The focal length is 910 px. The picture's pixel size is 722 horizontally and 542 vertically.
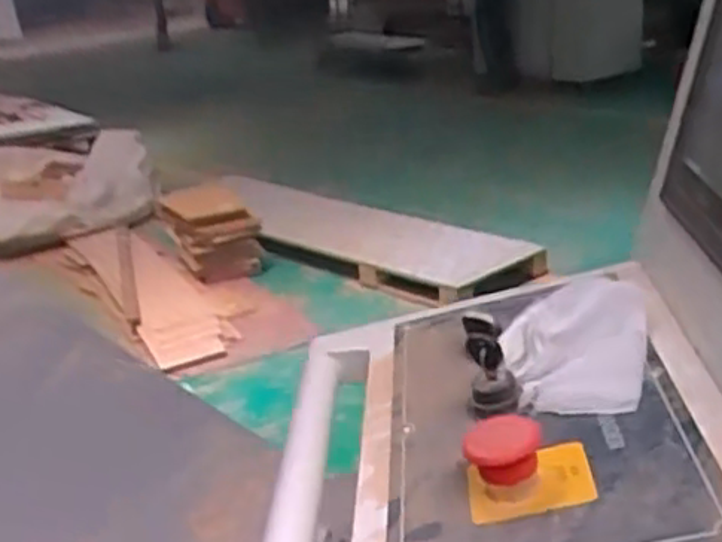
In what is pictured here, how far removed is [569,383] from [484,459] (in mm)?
95

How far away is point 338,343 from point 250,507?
0.453 m

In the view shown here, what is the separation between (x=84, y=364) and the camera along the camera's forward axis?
144.2 centimetres

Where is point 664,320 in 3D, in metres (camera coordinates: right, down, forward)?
(0.187, 0.031, 0.560)

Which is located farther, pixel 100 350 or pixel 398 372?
pixel 100 350

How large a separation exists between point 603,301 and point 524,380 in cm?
7.3

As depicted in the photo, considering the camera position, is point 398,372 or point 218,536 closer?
point 398,372

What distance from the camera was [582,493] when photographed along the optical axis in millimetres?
436

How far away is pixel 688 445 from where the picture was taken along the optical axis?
43.8cm

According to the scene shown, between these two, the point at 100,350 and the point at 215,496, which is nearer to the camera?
the point at 215,496

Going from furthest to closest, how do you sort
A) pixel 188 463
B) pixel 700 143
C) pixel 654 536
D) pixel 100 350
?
pixel 100 350 > pixel 188 463 > pixel 700 143 > pixel 654 536

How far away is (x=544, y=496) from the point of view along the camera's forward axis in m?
0.436

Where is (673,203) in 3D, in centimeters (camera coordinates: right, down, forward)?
(20.0, -4.3, 58.1)

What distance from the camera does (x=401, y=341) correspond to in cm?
62.3

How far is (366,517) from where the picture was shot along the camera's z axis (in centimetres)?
46.6

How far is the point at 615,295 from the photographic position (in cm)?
56.2

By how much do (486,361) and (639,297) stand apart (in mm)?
123

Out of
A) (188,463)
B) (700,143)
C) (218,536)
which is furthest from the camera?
(188,463)

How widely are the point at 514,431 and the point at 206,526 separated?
0.656 m

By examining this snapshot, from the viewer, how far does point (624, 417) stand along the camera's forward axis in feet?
1.564

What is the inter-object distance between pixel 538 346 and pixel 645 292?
0.094 m

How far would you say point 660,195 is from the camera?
0.601 metres

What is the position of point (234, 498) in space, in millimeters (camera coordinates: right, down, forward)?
(-150, 269, 1074)
